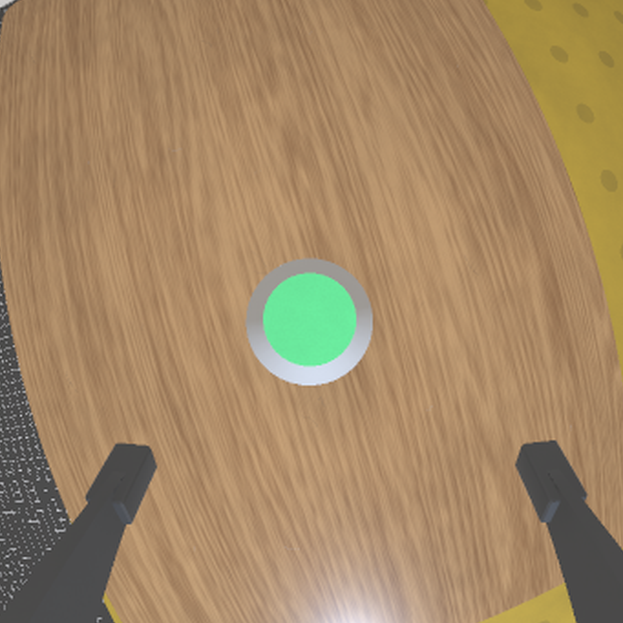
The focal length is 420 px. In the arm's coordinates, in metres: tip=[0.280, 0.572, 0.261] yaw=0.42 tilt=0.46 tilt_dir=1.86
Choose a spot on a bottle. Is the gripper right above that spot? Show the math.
Bottle: pixel (309, 322)
Where the gripper would land: (318, 378)
Gap right in the picture: about -0.005 m
Gap up in the picture: about 0.032 m
Picture right, in the arm's axes = (cos(yaw), sin(yaw)) = (cos(0.42), sin(0.42)) = (0.913, 0.408)
Picture up, in the arm's axes = (-sin(yaw), cos(yaw)) = (-0.408, 0.913)
Move = gap right * picture right + gap up * picture up = -0.005 * (0.913, 0.408) + 0.032 * (-0.408, 0.913) = (-0.018, 0.027) m
Target = tip + move = (0.280, 0.572) + (-0.018, 0.027) = (0.262, 0.599) m
Distance to move = sqrt((-0.018)^2 + 0.027^2) = 0.032 m
Lined up (within 0.02 m)? 0.032 >= 0.02, so no
